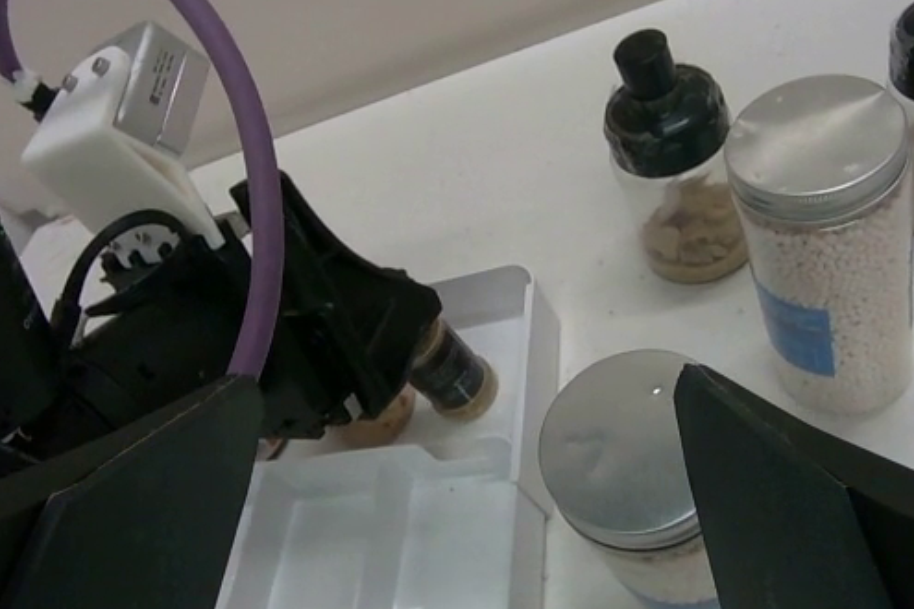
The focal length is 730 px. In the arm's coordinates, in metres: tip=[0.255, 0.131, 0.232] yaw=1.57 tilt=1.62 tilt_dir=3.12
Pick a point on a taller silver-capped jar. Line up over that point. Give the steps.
Taller silver-capped jar: pixel (820, 259)
Spot straight below the gripper: (591, 531)
Gap right in the image ≈ 0.085 m
Gap up in the image ≈ 0.089 m
Image right, in the arm's axes = (cos(yaw), sin(yaw)) = (cos(1.57), sin(1.57)) = (0.001, 1.000)
Image up, in the arm's axes = (-sin(yaw), cos(yaw)) = (-1.000, 0.001)
Move = gap right × image right + gap up × image up = 0.085 × (0.001, 1.000) + 0.089 × (-1.000, 0.001) = (-0.089, 0.085) m
New position = tip + move = (0.255, 0.131) + (-0.089, 0.085) = (0.166, 0.216) m
Distance to move = √((-0.089)² + 0.085²) = 0.123 m
Lined up before moving (within 0.02 m)? 0.123 ≥ 0.02, so no
